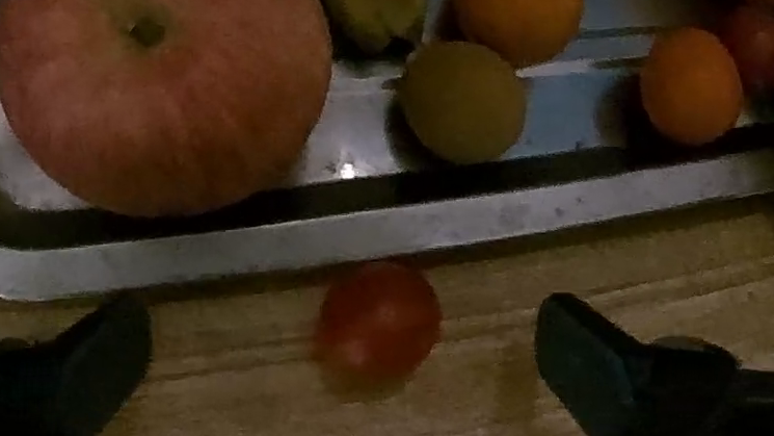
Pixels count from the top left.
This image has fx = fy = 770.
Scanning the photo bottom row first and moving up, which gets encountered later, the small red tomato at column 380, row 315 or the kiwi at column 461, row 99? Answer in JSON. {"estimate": "the kiwi"}
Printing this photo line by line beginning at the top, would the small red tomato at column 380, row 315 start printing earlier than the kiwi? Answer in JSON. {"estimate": "no"}
